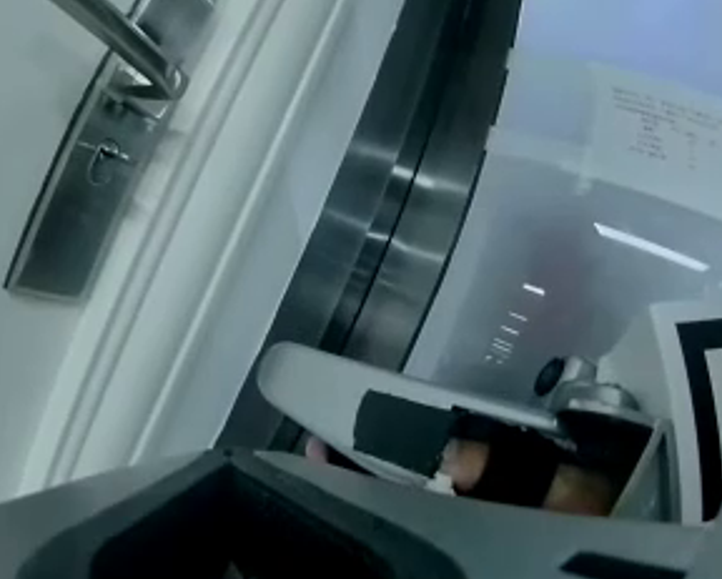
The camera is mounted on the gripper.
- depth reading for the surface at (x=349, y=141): 59 centimetres
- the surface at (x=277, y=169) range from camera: 39 centimetres
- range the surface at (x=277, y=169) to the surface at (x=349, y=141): 24 centimetres
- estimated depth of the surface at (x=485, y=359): 65 centimetres
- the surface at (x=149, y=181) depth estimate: 29 centimetres
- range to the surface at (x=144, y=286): 30 centimetres
